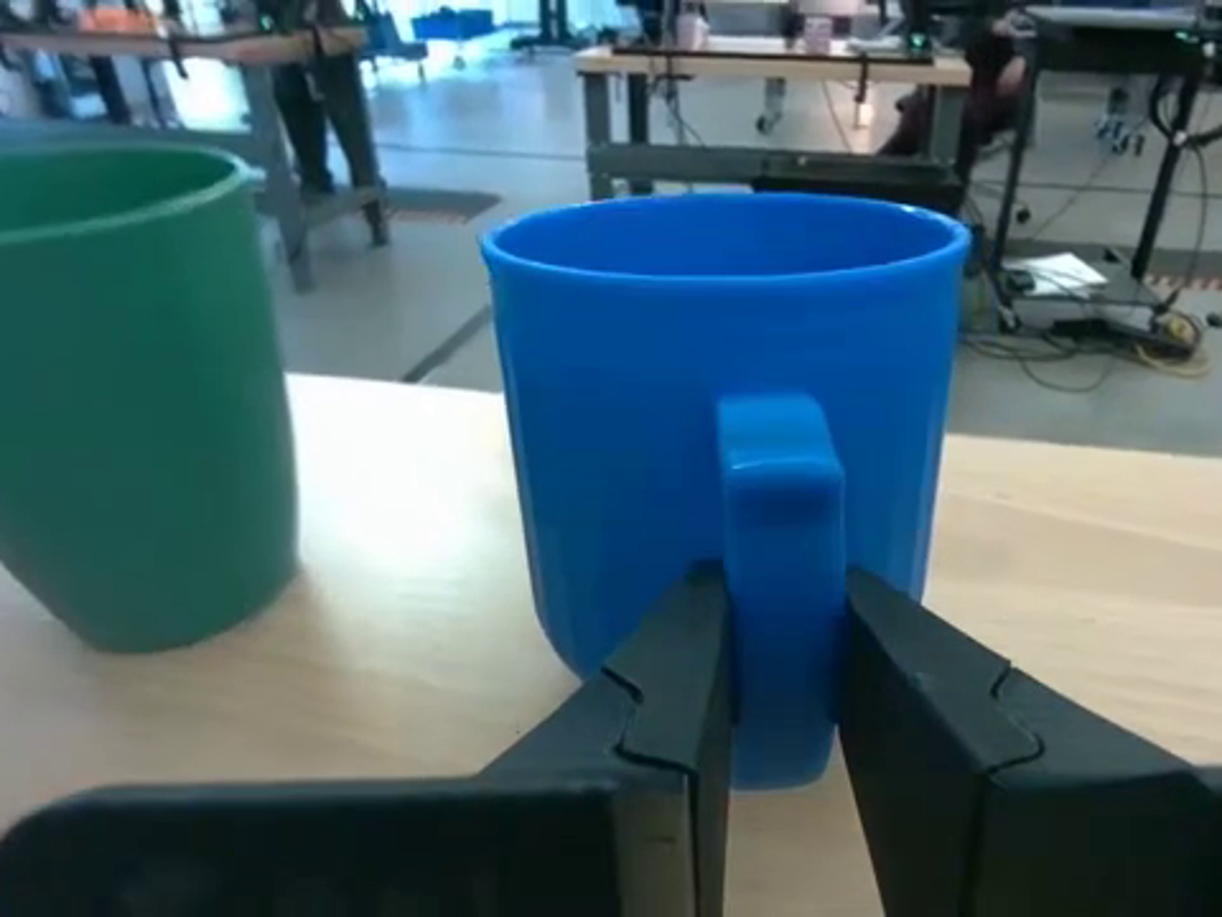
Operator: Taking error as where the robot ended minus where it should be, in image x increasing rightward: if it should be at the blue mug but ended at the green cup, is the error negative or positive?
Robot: negative
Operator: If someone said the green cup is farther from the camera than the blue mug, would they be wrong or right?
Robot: right
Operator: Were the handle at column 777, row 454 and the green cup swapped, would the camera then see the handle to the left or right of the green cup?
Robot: left
